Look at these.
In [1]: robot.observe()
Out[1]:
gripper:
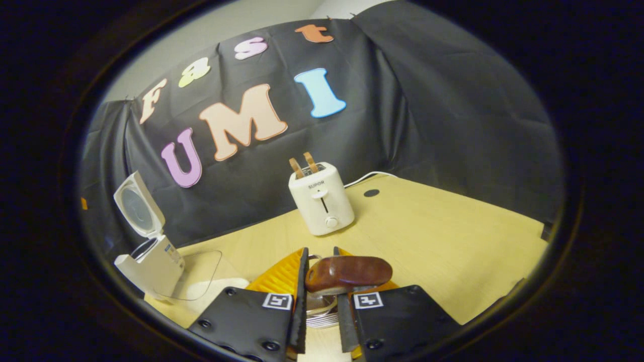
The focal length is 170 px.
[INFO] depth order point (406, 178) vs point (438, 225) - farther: point (406, 178)
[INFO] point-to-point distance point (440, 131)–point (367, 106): 0.399 m
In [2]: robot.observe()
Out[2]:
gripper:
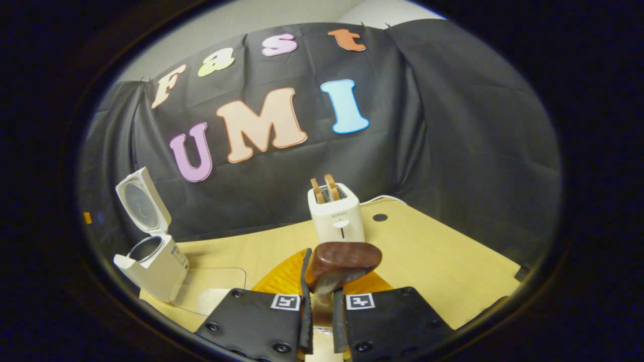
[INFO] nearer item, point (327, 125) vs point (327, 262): point (327, 262)
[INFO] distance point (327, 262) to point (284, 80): 0.826 m
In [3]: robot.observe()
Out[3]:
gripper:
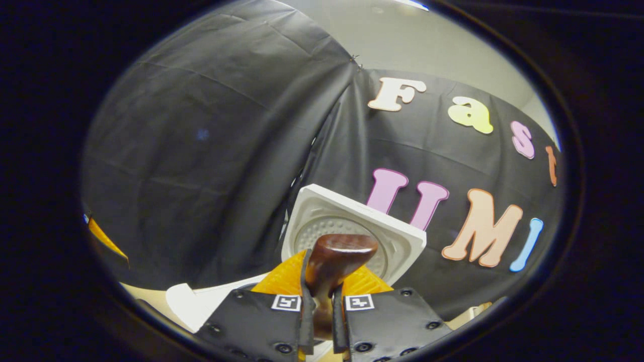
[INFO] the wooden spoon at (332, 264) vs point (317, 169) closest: the wooden spoon at (332, 264)
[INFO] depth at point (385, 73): 0.723 m
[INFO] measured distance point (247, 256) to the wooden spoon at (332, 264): 0.692 m
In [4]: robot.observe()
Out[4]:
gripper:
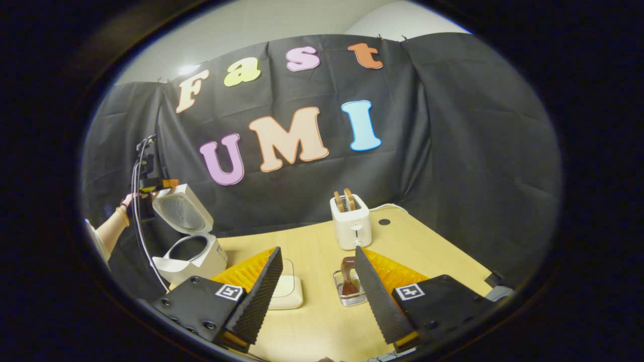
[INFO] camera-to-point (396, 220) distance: 0.682 m
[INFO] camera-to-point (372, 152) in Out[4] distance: 0.821 m
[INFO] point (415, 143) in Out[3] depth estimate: 0.567 m
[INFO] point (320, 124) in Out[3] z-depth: 0.712 m
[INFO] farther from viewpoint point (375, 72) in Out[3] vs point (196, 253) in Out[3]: point (375, 72) in Out[3]
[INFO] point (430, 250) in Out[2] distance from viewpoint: 0.316 m
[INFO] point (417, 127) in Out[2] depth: 0.688 m
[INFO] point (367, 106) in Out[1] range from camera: 0.646 m
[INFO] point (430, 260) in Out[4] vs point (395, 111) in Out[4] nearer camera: point (430, 260) in Out[4]
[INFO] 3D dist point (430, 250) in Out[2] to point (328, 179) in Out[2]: 0.365 m
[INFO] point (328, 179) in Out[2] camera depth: 0.460 m
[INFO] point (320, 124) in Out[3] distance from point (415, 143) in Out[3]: 0.442 m
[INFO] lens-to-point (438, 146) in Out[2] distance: 0.671 m
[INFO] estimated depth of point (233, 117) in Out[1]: 0.599 m
